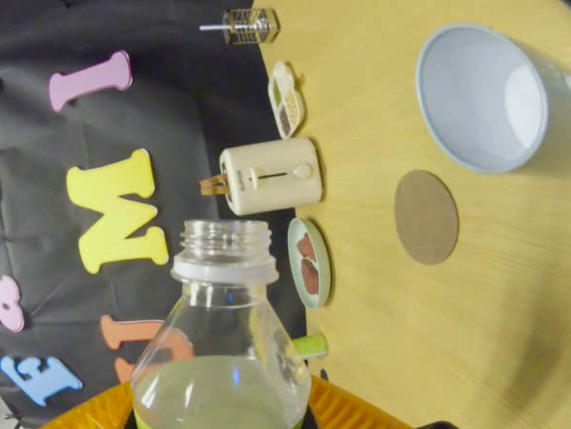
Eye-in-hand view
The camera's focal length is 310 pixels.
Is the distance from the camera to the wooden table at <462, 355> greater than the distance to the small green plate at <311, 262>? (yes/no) no
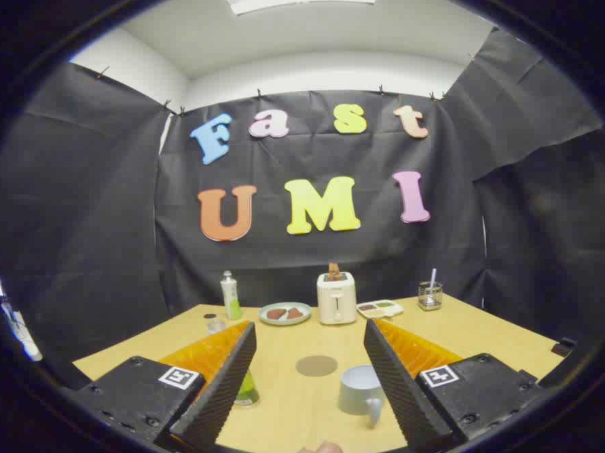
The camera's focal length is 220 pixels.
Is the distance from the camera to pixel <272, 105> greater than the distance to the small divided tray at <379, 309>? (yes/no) yes
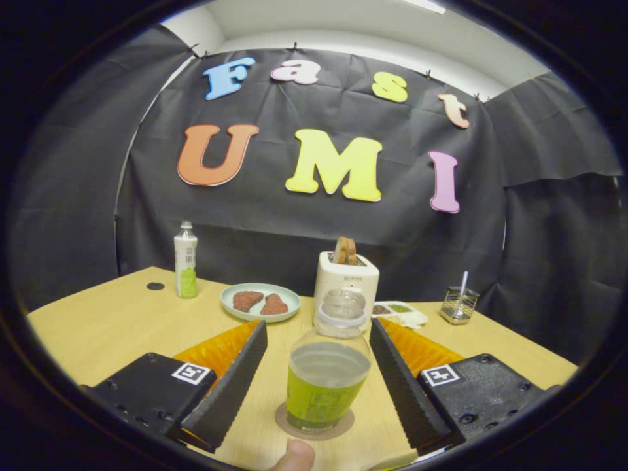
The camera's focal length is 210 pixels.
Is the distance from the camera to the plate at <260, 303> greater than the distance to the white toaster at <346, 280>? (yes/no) yes
